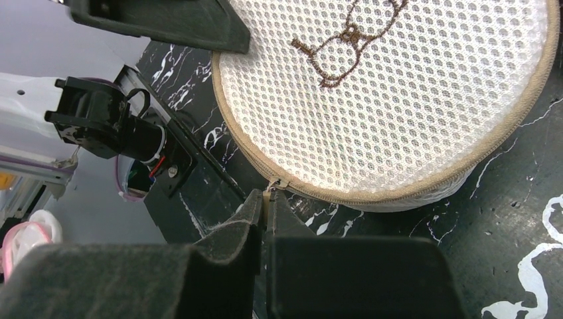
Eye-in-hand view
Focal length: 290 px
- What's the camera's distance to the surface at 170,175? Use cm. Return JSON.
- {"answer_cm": 42.0}
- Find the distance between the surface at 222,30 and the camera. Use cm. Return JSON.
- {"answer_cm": 15.2}
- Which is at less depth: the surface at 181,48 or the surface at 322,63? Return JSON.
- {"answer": "surface at 322,63"}
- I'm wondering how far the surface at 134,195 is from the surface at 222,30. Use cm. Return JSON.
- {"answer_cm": 40.2}
